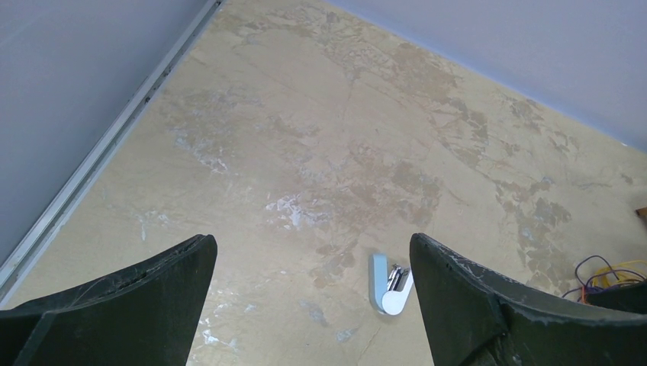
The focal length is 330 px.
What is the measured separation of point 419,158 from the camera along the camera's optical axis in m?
0.463

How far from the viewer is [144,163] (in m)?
0.383

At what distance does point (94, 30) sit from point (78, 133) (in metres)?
0.118

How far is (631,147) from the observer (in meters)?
0.561

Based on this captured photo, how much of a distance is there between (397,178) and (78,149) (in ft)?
1.304

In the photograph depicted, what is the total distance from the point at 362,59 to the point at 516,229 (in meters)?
0.336

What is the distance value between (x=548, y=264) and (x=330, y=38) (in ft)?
1.495

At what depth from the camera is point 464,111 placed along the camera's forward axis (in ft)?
1.674

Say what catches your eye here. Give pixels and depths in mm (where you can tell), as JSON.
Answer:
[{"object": "cables", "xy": [611, 277]}, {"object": "small silver-blue stapler", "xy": [389, 286], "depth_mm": 370}]

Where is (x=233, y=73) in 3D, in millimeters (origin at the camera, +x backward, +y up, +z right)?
(-447, 154, -130)

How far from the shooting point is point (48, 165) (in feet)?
1.179

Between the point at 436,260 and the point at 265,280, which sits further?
the point at 265,280

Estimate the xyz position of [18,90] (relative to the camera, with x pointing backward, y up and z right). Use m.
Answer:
(-0.297, 0.087, -0.283)

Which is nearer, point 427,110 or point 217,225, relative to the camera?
point 217,225

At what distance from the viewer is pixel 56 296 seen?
2.98 inches

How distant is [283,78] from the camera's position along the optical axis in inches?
18.14

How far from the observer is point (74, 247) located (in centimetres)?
34.0

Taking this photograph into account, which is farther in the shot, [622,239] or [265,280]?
[622,239]
